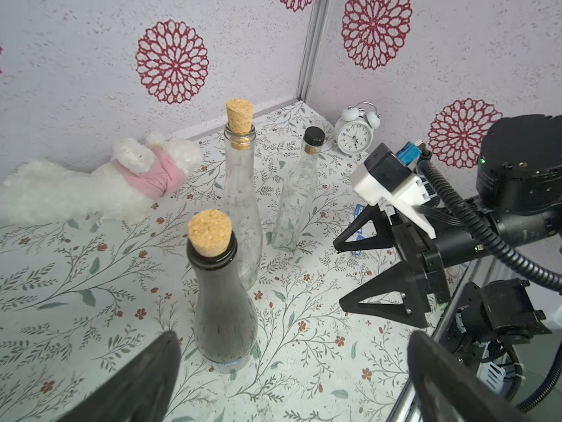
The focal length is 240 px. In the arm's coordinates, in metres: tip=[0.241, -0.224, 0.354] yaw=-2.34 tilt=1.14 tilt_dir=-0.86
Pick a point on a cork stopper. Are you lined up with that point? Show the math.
Cork stopper: at (240, 107)
Going straight down, the gripper lands at: (256, 388)
Gap right in the picture ~ -0.045 m
Gap up in the picture ~ 0.161 m
Picture right, in the arm's axes = (cos(yaw), sin(yaw)) = (cos(-2.34), sin(-2.34)) = (-0.696, -0.718)
Picture up, in the arm's axes = (-sin(yaw), cos(yaw)) = (0.718, -0.696)
Move = gap right * picture right + gap up * picture up = -0.045 * (-0.696, -0.718) + 0.161 * (0.718, -0.696) = (0.147, -0.080) m
Goal = tip + move = (0.241, -0.224) + (0.147, -0.080) = (0.388, -0.304) m
Length of the move = sqrt(0.147**2 + (-0.080)**2) = 0.167 m
Lined up (within 0.02 m)? 0.167 >= 0.02, so no
